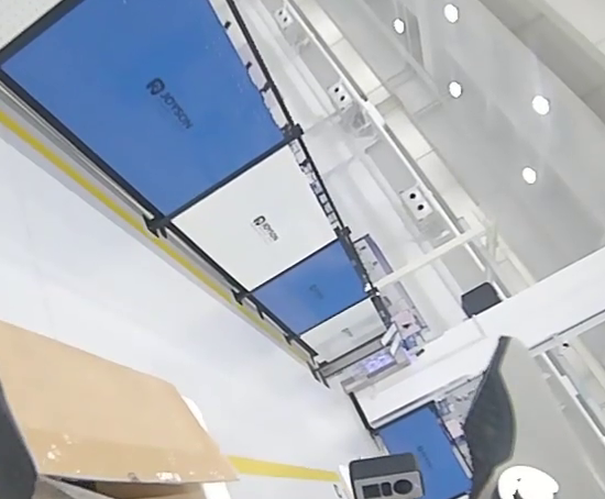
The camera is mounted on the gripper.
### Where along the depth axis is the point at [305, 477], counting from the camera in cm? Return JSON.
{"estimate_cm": 364}

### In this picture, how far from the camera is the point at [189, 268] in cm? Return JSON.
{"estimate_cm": 373}

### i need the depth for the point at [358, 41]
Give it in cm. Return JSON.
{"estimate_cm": 730}

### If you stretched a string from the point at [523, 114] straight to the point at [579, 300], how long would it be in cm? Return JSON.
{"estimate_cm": 214}

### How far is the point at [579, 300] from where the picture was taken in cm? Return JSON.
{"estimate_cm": 529}

